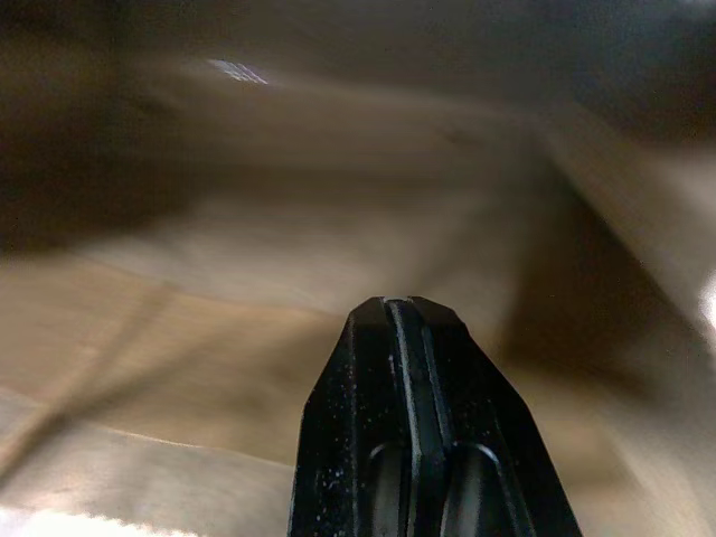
point (420, 509) camera range = 6.1 cm.
point (460, 324) depth = 8.0 cm.
camera depth of point (443, 479) = 6.1 cm.
camera-to-point (448, 393) distance = 6.6 cm.
point (445, 371) / point (460, 324) distance = 1.3 cm.
